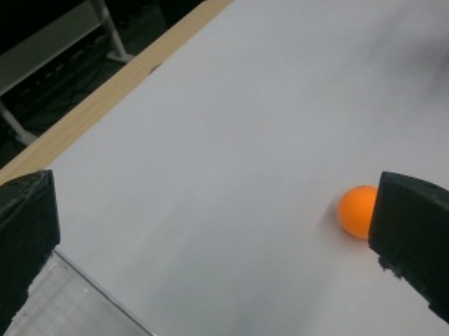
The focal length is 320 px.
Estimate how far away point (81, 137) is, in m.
0.43
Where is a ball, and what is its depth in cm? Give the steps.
Pixel: (358, 210)
Edge pixels: (350, 234), (360, 186)
Size in the image = sqrt((360 - 350)^2 + (234 - 186)^2) = 49 px
Real size: about 3.7 cm
Distance from the camera = focal length * real size / size in the image = 320 * 3.7 / 49 = 24.2 cm
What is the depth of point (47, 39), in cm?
168.5
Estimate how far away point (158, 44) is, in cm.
57.8
